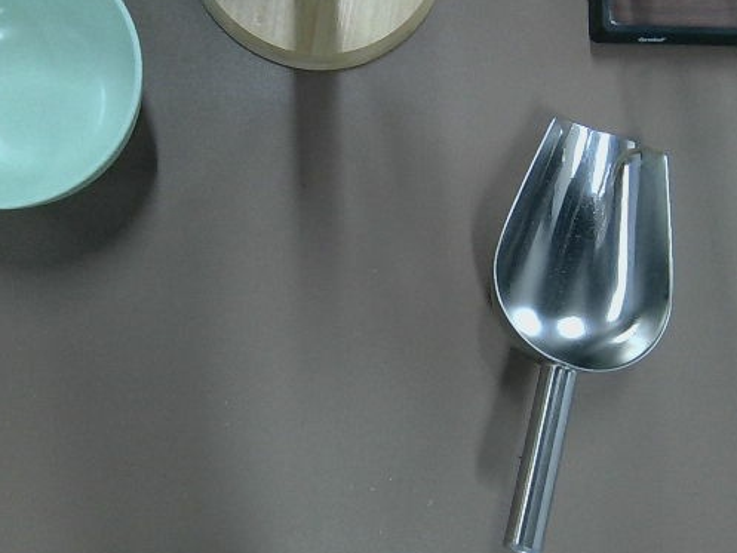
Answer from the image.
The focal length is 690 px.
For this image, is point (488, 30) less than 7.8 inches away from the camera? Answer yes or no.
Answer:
no
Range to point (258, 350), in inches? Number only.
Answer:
14.9
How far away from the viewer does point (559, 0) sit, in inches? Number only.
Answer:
16.3
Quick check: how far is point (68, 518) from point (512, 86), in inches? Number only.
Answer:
13.6
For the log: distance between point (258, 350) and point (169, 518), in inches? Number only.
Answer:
4.0
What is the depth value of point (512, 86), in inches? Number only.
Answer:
16.0
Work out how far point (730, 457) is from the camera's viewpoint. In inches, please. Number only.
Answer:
15.8
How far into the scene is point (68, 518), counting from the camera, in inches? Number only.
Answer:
14.2
